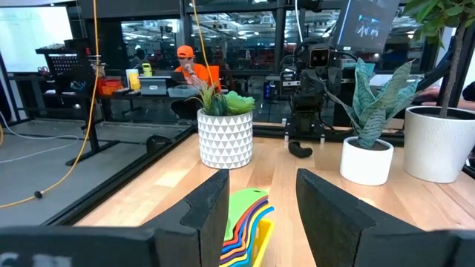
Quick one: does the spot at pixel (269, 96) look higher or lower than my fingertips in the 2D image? The spot at pixel (269, 96) is higher in the 2D image.
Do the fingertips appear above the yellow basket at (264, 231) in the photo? Yes.
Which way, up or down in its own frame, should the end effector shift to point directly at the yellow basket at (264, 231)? Go down.
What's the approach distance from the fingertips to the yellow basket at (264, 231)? I'd say 12.9 centimetres.
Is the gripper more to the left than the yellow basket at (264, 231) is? Yes
